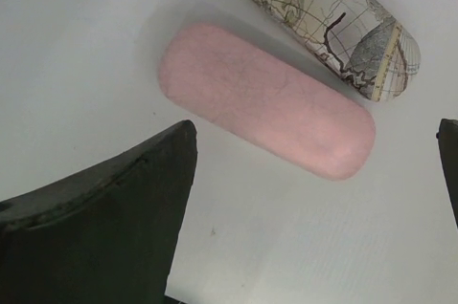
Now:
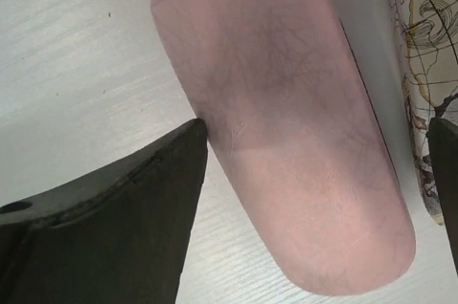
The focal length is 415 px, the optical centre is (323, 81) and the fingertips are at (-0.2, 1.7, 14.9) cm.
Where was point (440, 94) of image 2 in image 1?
[320, 36]
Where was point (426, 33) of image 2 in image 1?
[293, 16]
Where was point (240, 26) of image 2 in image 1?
[207, 66]
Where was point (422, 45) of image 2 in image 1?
[295, 22]
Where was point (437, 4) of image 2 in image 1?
[287, 1]
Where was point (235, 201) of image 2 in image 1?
[270, 156]
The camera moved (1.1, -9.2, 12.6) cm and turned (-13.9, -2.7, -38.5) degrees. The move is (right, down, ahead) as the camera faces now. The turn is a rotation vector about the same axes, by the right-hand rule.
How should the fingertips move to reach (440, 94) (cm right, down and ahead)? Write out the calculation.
Match in image 1: (320, 36)
Lens distortion: small
Corrected for the turn = (320, 36) rotated by (13.9, 2.7, 38.5) degrees = (403, -48)
Parallax in y = -48 - 94 = -142 px
Pixels from centre = -48 - 81 = -129 px
Depth = (focal length * move down - pixels from centre * move ahead) / parallax = (415 * (-9.2) - (-129) * 12.6) / (-142) = (-3818 - (-1625.4)) / (-142) = -2192.6 / (-142) = 15.4 cm
Right of the camera = (x - centre x) * depth / focal length = (440 - 323) * 15.4 / 415 = 4.3 cm
Down from the camera = (y - centre y) * depth / focal length = (94 - 81) * 15.4 / 415 = 0.5 cm
From the fingertips = (right, down, depth) - fingertips = (4.3, 0.5, 15.4) - (-0.2, 1.7, 14.9) = (4.5, -1.2, 0.5) cm
Between the fingers? maybe
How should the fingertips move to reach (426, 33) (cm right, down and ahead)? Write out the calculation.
Match in image 1: (293, 16)
Lens distortion: small
Corrected for the turn = (293, 16) rotated by (13.9, 2.7, 38.5) degrees = (394, -84)
Parallax in y = -84 - 33 = -117 px
Pixels from centre = -84 - 81 = -165 px
Depth = (focal length * move down - pixels from centre * move ahead) / parallax = (415 * (-9.2) - (-165) * 12.6) / (-117) = (-3818 - (-2079)) / (-117) = -1739 / (-117) = 14.9 cm
Right of the camera = (x - centre x) * depth / focal length = (426 - 323) * 14.9 / 415 = 3.7 cm
Down from the camera = (y - centre y) * depth / focal length = (33 - 81) * 14.9 / 415 = -1.7 cm
From the fingertips = (right, down, depth) - fingertips = (3.7, -1.7, 14.9) - (-0.2, 1.7, 14.9) = (3.9, -3.4, 0.0) cm
Between the fingers? no
